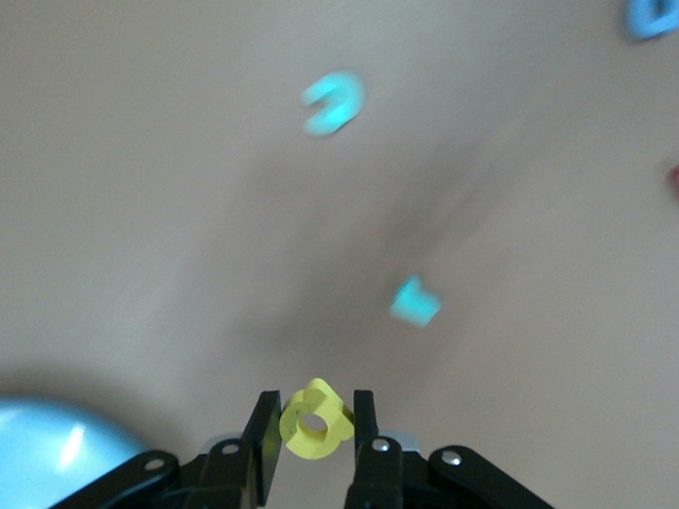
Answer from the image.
direct distance the surface at (608, 214)–the surface at (241, 425)	26.6cm
direct distance the surface at (626, 328)–the surface at (265, 401)	23.4cm
direct distance the surface at (532, 276)–the surface at (490, 431)	11.3cm
further back: the surface at (608, 214) or the surface at (241, 425)	the surface at (241, 425)
distance from camera to the surface at (490, 431)	28.0cm
the surface at (265, 401) depth value	15.0cm
farther target (the surface at (626, 328), the surface at (487, 468))	the surface at (626, 328)
